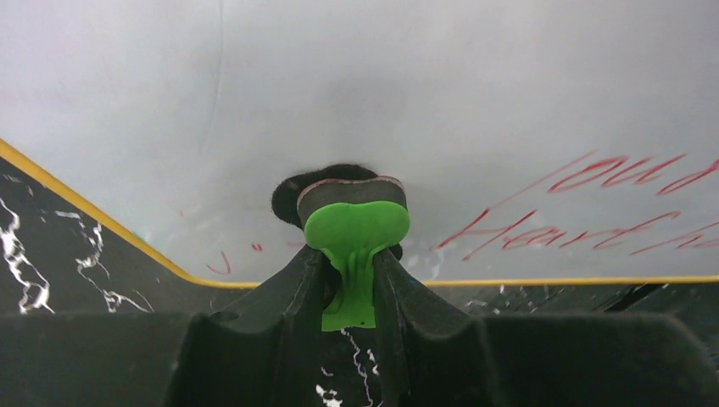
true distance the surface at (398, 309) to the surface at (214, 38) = 2.9 inches
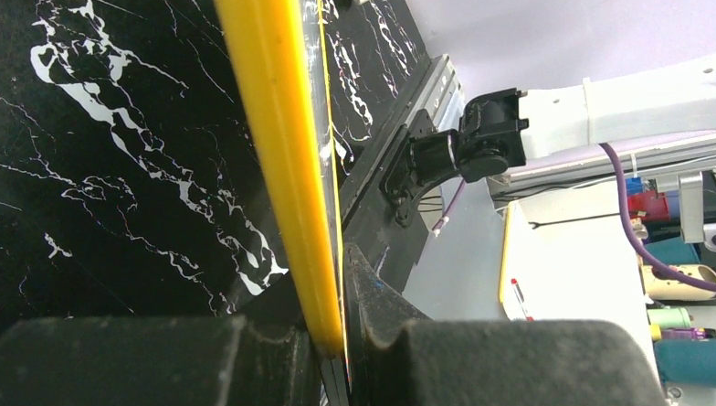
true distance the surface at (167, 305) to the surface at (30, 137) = 4.6 inches
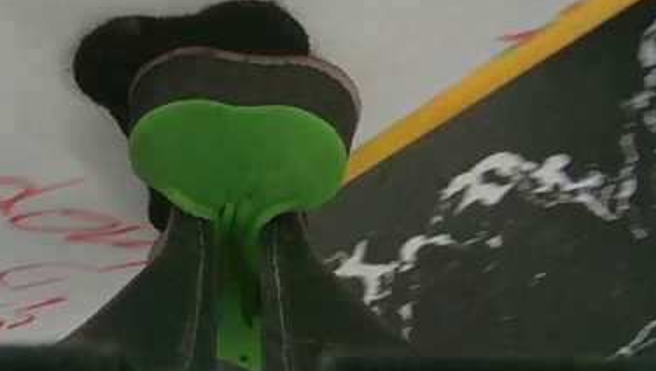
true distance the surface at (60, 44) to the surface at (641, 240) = 8.9 inches
